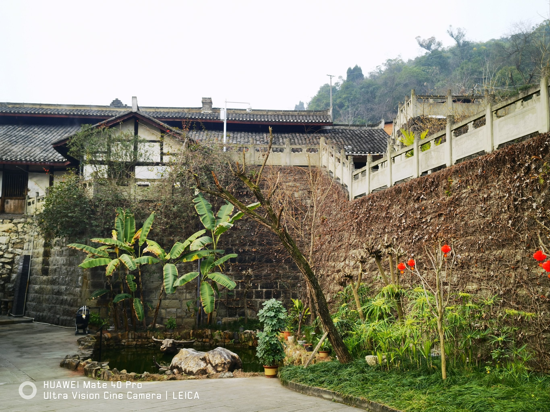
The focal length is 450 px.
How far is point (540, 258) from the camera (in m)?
4.820
